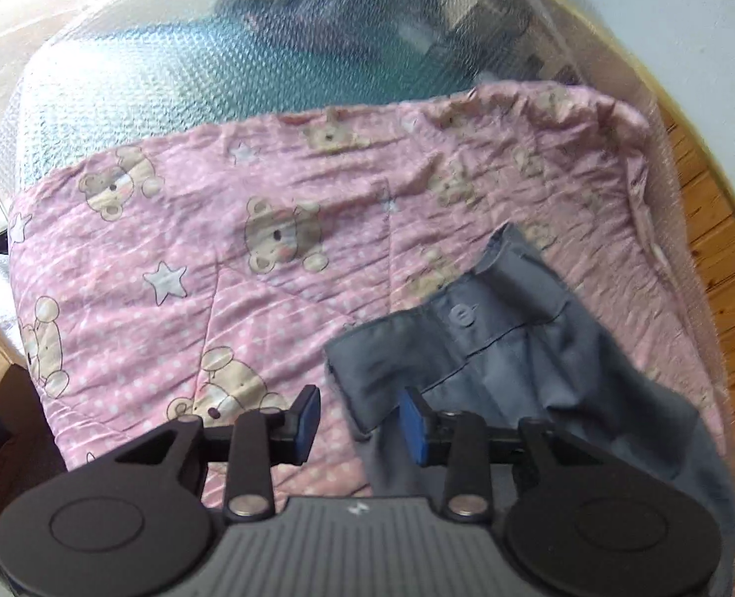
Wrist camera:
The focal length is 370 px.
1. What's the z-distance of the teal mattress @ (199,83) from the camera (cm)?
27.6
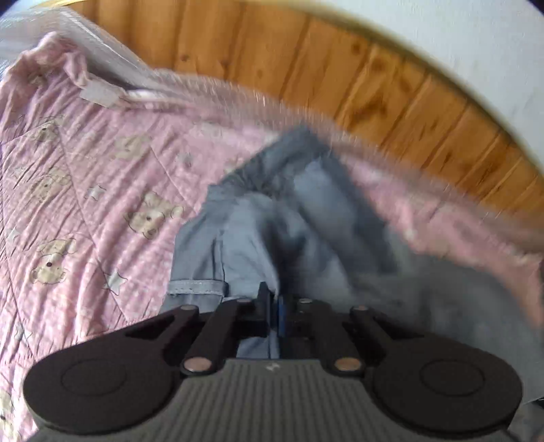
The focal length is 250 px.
2. What's the z-distance of the surface at (460,68) from the camera (cm)?
24.7
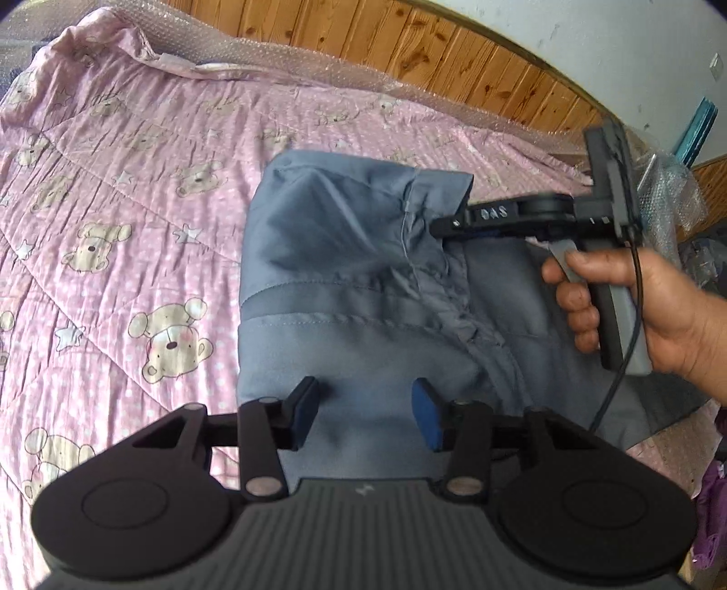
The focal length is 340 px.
3. What's the z-distance of the wood-panel wall @ (454,49) from the camera (cm)?
47.6
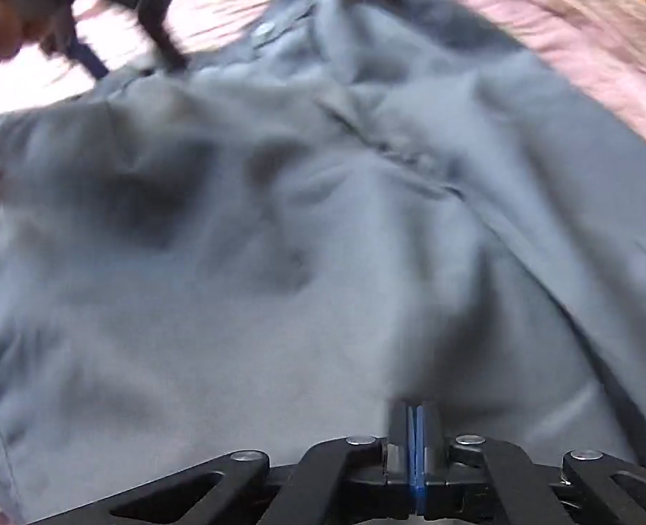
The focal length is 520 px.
4. What's the z-distance of the surface at (301,511) from the camera (cm)?
6.9
